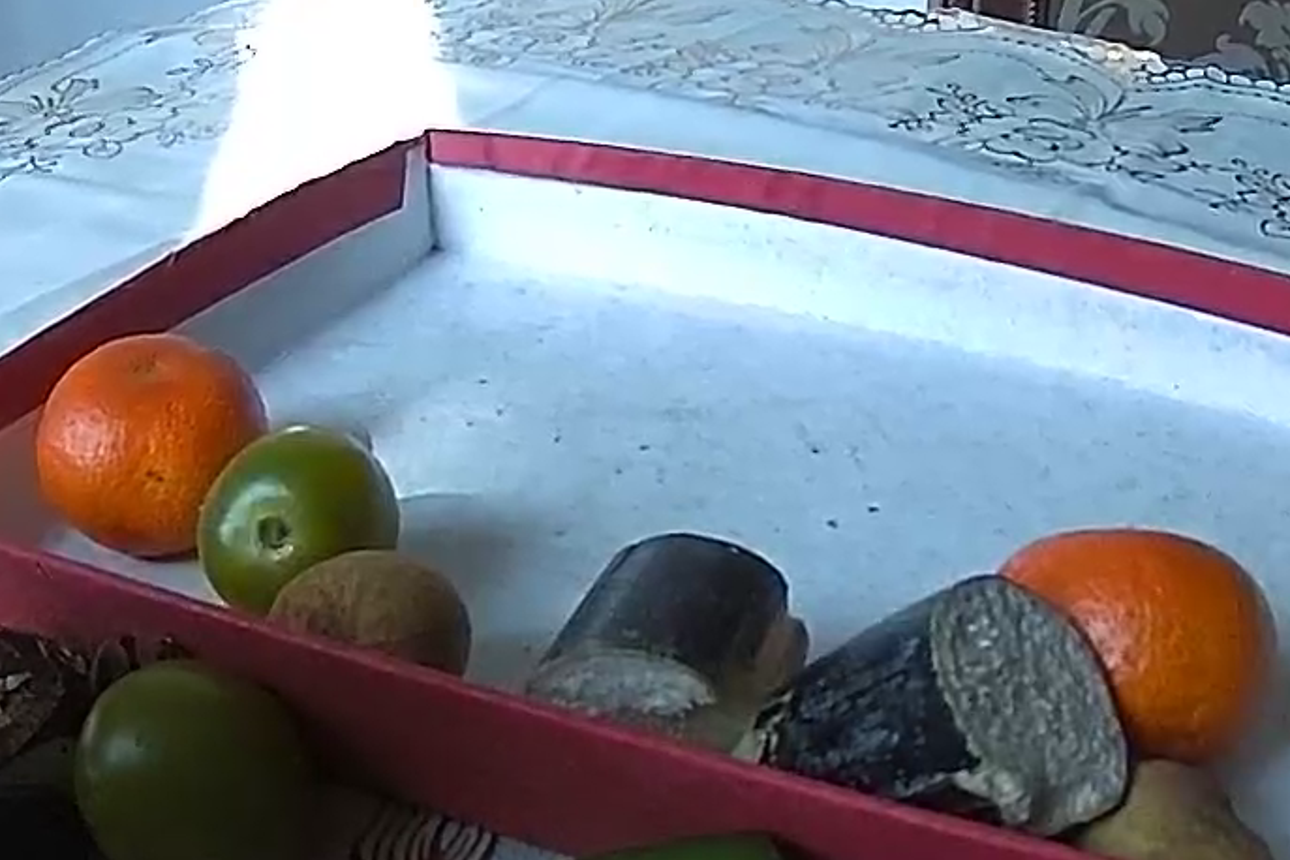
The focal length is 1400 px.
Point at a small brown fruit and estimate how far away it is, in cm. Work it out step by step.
Location: (391, 603)
Endpoints: (296, 577), (469, 626)
Span in pixels = √((469 - 296)² + (626 - 577)²) = 180 px
Physical span ≈ 2.7 cm
Distance from the camera = focal length · physical span / span in pixels = 1400 · 2.7 / 180 = 21.0 cm
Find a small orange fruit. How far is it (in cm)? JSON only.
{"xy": [139, 425], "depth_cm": 23.2}
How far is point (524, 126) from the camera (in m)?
0.46
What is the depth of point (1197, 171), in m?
0.46
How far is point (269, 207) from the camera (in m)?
0.31
